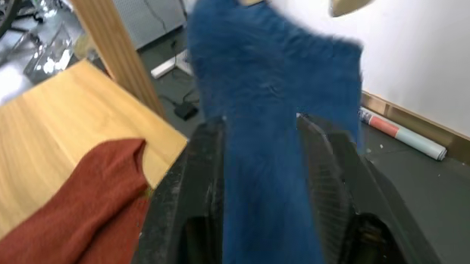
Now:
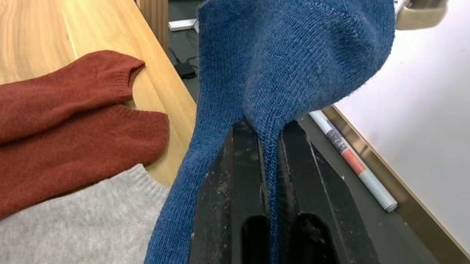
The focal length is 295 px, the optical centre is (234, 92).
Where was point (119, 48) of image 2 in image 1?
[113, 134]
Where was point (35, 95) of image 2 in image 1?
[47, 230]
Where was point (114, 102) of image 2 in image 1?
[132, 198]
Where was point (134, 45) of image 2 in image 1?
[126, 123]
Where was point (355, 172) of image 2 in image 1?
[390, 134]
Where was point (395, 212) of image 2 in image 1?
[447, 157]
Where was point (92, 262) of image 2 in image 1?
out of view
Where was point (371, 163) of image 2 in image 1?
[400, 119]
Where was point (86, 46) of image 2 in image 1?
[80, 147]
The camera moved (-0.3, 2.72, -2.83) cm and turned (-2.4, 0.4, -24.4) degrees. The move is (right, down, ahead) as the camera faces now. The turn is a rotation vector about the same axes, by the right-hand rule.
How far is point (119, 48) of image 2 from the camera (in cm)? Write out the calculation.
Same point in image 1: (113, 134)
Lens distortion: small
Without the rotation = (113, 134) rotated by (2.4, -0.4, 24.4) degrees = (107, 68)
Disparity in y = 68 − 48 = 20 px
Pixels from centre = 68 − 92 = -24 px
Depth = (focal length × move down − pixels from centre × move ahead) / disparity = (295 × 2.72 − (-24) × (-2.83)) / 20 = (802.4 − 67.92) / 20 = 734.48 / 20 = 36.7 cm
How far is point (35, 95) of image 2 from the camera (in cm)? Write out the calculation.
Same point in image 1: (47, 230)
Lens distortion: small
Without the rotation = (47, 230) rotated by (2.4, -0.4, 24.4) degrees = (9, 128)
Disparity in y = 128 − 95 = 33 px
Pixels from centre = 128 − 92 = 36 px
Depth = (focal length × move down − pixels from centre × move ahead) / disparity = (295 × 2.72 − 36 × (-2.83)) / 33 = (802.4 − (-101.88)) / 33 = 904.28 / 33 = 27.4 cm
